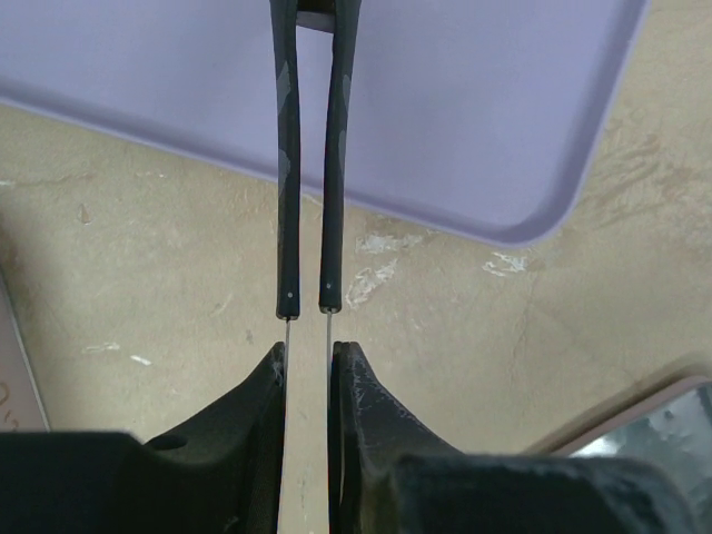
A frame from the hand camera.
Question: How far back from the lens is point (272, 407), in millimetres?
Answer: 96mm

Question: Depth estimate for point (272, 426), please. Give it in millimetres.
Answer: 83mm

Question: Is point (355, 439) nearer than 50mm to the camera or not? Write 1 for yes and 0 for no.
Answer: 0

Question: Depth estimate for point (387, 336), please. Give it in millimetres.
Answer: 252mm

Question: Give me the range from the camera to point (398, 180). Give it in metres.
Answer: 0.231m

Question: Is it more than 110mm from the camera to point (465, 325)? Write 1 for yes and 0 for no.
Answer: 1

